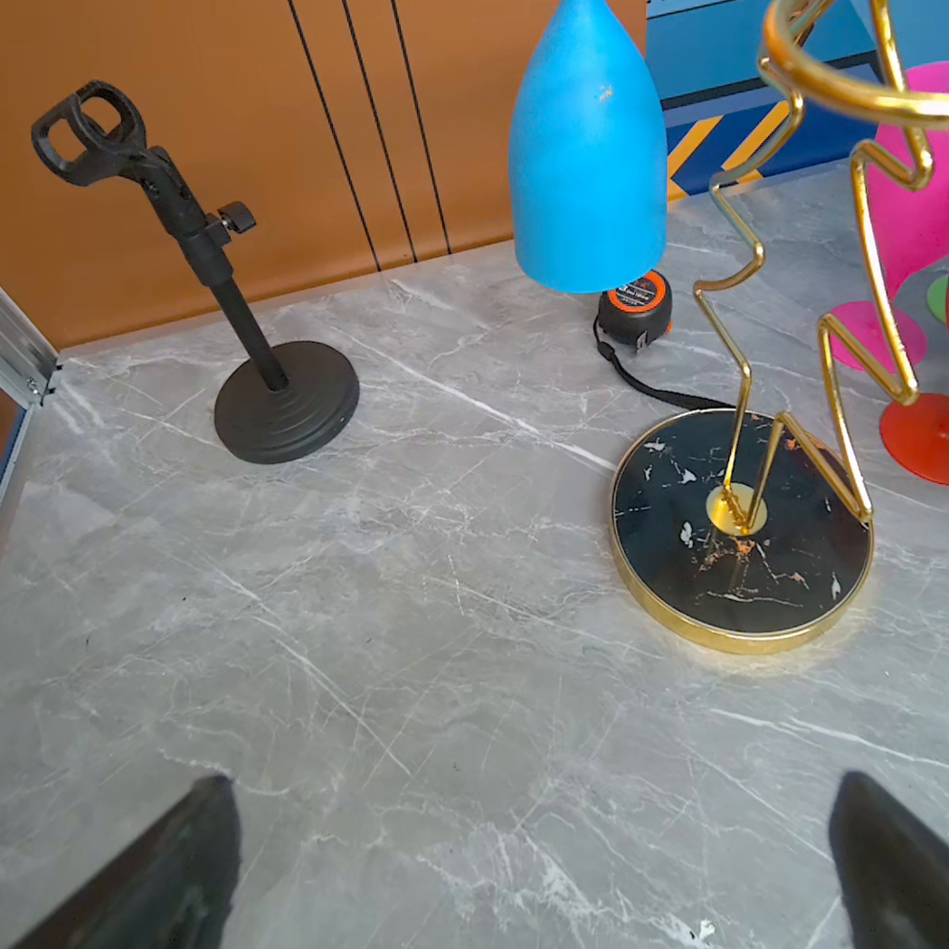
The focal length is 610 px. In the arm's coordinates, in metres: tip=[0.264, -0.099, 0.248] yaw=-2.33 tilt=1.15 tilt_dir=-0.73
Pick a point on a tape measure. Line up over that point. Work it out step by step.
Tape measure: at (633, 316)
Spot straight below the gripper: (579, 927)
Gap right in the picture ~ 0.057 m
Gap up in the picture ~ 0.351 m
Picture right, in the arm's axes = (cos(yaw), sin(yaw)) = (cos(-2.33), sin(-2.33)) = (-0.688, -0.725)
Picture up, in the arm's axes = (-sin(yaw), cos(yaw)) = (0.725, -0.688)
Move = gap right * picture right + gap up * picture up = 0.057 * (-0.688, -0.725) + 0.351 * (0.725, -0.688) = (0.215, -0.283) m
New position = tip + move = (0.264, -0.099) + (0.215, -0.283) = (0.479, -0.382) m
Distance to move = sqrt(0.215**2 + (-0.283)**2) = 0.355 m
Already lined up (within 0.02 m)? 0.355 >= 0.02, so no
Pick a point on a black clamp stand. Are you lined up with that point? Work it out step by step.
Black clamp stand: at (289, 394)
Spot straight below the gripper: (579, 927)
Gap right in the picture ~ -0.206 m
Gap up in the picture ~ 0.310 m
Picture right, in the arm's axes = (cos(yaw), sin(yaw)) = (cos(-2.33), sin(-2.33)) = (-0.688, -0.725)
Picture up, in the arm's axes = (-sin(yaw), cos(yaw)) = (0.725, -0.688)
Move = gap right * picture right + gap up * picture up = -0.206 * (-0.688, -0.725) + 0.310 * (0.725, -0.688) = (0.366, -0.064) m
New position = tip + move = (0.264, -0.099) + (0.366, -0.064) = (0.630, -0.163) m
Distance to move = sqrt(0.366**2 + (-0.064)**2) = 0.372 m
Lined up (within 0.02 m)? 0.372 >= 0.02, so no
